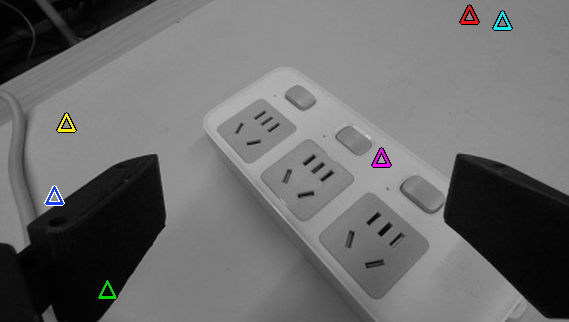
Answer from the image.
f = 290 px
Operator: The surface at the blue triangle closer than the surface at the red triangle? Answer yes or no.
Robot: yes
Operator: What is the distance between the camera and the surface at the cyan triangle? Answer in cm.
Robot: around 22.7 cm
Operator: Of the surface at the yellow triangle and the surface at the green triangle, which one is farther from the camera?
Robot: the surface at the yellow triangle
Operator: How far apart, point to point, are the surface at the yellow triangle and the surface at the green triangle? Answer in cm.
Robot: around 21.1 cm
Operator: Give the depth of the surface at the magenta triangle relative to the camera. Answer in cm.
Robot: around 14.5 cm
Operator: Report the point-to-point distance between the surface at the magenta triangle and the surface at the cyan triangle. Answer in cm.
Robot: around 18.4 cm
